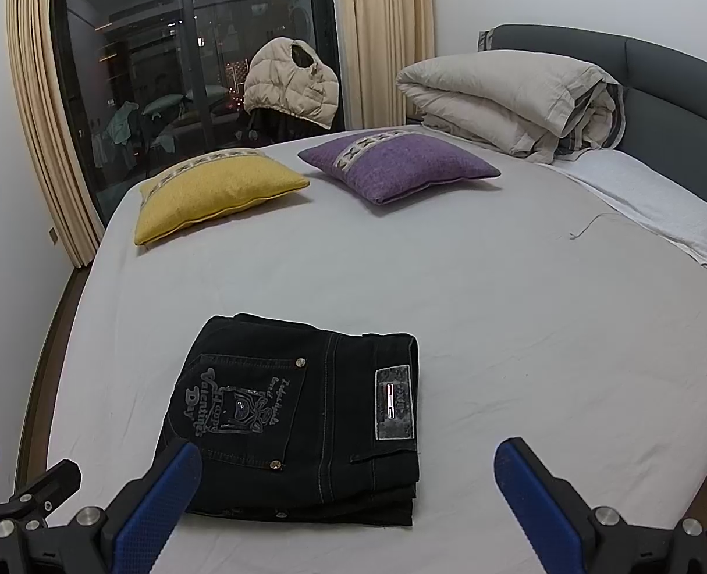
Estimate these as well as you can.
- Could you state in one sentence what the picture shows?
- The picture shows a folded black denim garment lying on a bed in front of a gripper, with cushions and folded bedding farther back.
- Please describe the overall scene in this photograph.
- The photograph shows a bedroom with a large bed covered by a pale sheet, on which a folded black denim garment, two cushions and folded bedding are placed. Behind the bed there are beige curtains and a dark glass window or door, with a cream padded garment in front of it. Two gripper fingers with blue pads are visible at the lower edge.
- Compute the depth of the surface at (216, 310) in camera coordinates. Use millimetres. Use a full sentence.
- The surface at (216, 310) appears at a camera distance of 481 millimeters.
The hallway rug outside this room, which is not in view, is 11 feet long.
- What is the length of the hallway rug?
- The hallway rug is 11 feet long.
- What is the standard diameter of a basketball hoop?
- A standard basketball hoop has an inner diameter of 18 inches, or about 46 centimetres.
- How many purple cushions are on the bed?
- One purple cushion
